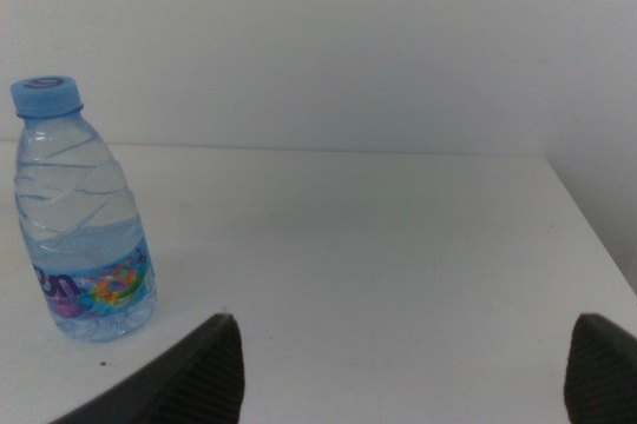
How far to the side of the end effector does the bottle lie? Use a full sentence. -> The left/right gap between the gripper fingers and the bottle measures 17.7 centimetres to the left.
How far ahead, along the approach direction, is the bottle from the gripper fingers? Use a full sentence. -> The along-axis distance from the fingertips to the bottle works out to 18.4 centimetres.
